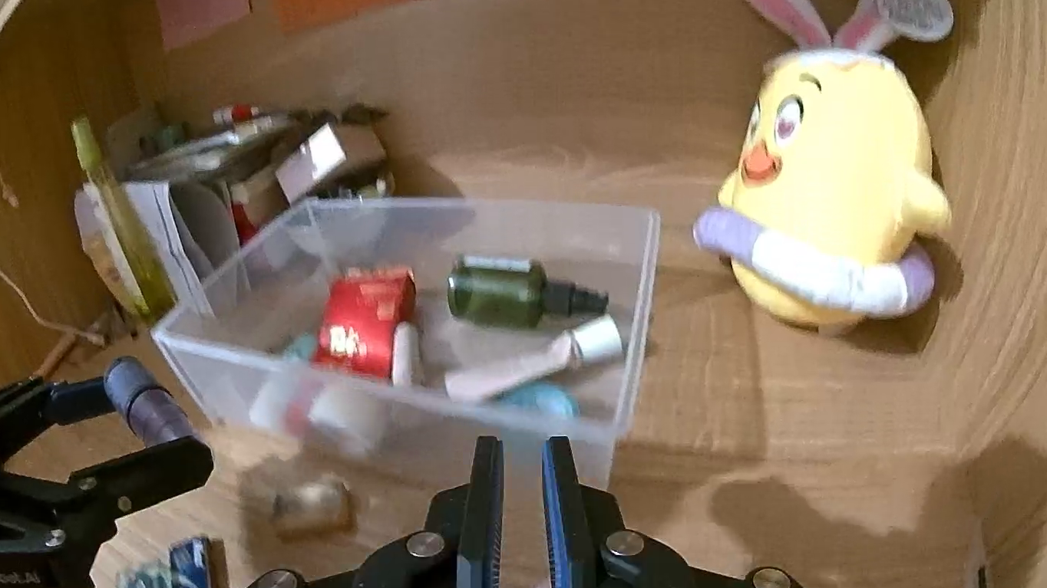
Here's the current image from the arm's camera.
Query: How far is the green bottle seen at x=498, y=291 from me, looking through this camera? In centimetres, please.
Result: 27.8 centimetres
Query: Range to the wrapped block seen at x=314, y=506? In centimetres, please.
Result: 20.3 centimetres
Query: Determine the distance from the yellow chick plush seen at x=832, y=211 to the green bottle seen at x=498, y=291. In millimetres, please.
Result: 194 millimetres
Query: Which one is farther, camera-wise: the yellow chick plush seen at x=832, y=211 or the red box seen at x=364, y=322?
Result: the red box
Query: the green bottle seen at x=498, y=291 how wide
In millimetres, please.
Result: 41 millimetres
